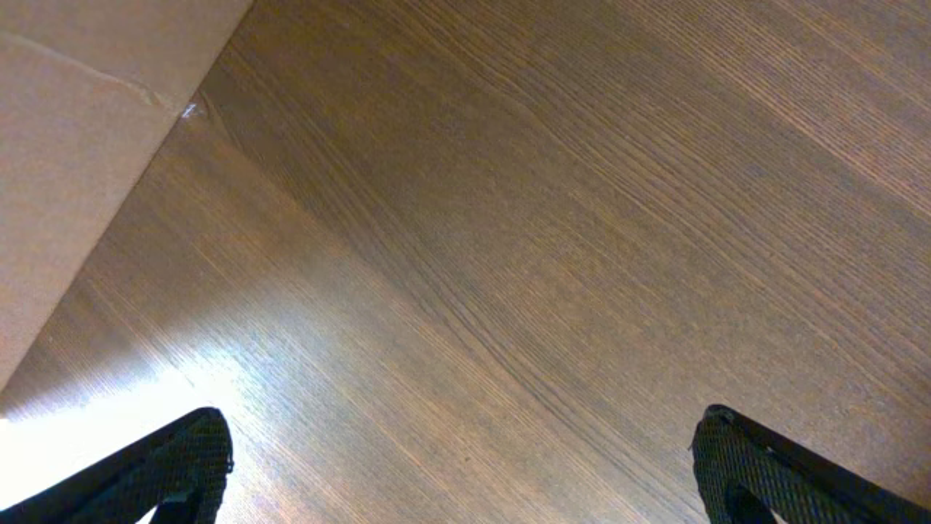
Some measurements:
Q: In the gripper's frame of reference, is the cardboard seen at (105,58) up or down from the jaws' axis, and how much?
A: 6 cm up.
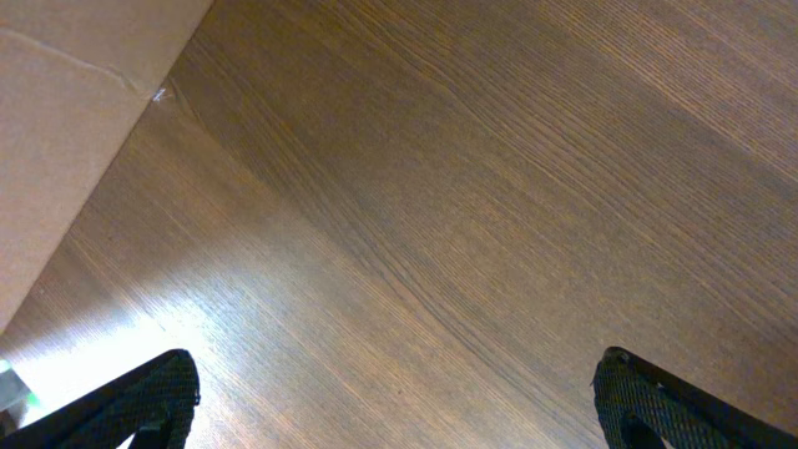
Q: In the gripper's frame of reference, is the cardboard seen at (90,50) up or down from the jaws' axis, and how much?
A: 6 cm up.
